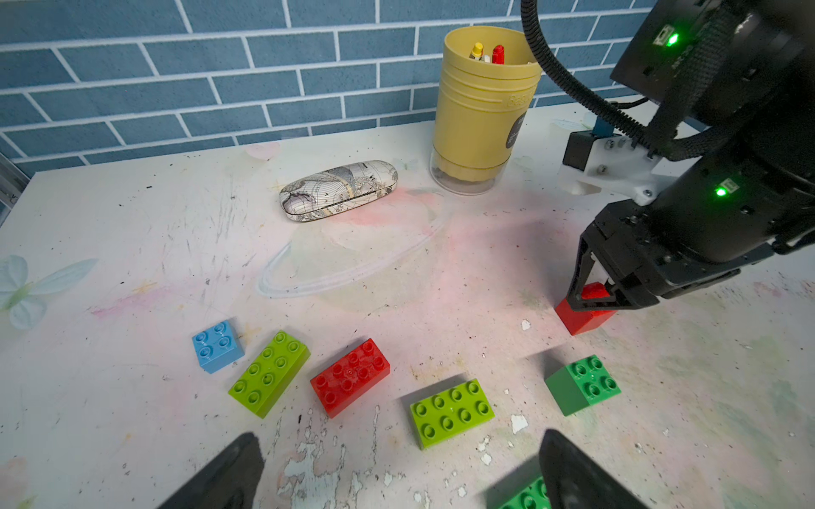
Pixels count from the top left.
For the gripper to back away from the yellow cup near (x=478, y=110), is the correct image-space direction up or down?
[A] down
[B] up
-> A
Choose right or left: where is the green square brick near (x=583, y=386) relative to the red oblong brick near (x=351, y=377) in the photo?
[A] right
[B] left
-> A
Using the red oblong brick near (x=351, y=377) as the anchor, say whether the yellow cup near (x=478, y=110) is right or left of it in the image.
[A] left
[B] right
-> B
